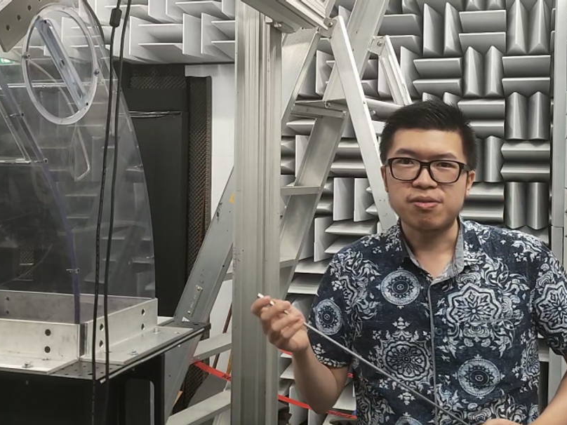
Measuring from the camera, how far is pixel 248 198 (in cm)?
143

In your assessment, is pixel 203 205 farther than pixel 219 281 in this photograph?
Yes

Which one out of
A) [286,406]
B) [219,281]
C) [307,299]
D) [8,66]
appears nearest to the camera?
[8,66]

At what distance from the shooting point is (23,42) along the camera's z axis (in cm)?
105

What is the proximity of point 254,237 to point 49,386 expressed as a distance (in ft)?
1.93

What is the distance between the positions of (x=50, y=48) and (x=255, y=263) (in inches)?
26.5

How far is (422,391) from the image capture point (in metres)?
1.09

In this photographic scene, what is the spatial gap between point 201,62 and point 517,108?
59.2 inches

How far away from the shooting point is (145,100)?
2.83 meters

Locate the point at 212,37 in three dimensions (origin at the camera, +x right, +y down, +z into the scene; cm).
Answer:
(-33, -83, 264)

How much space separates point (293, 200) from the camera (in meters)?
1.81

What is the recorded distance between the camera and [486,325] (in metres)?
1.09

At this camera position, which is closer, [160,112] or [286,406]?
[286,406]

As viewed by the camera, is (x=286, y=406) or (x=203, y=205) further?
(x=203, y=205)

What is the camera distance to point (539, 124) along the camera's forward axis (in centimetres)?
227

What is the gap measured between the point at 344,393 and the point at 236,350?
1.20 meters

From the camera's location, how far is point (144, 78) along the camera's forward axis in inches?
114

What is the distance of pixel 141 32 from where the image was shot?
274 cm

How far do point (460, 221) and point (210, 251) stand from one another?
0.83m

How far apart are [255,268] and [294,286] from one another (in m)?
1.18

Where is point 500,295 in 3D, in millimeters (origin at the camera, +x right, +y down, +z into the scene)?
(436, 167, 1103)

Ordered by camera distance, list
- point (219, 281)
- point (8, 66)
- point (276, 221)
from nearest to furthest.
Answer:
point (8, 66) < point (276, 221) < point (219, 281)

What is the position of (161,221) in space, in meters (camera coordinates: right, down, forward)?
(-0.61, 0.05, 2.82)
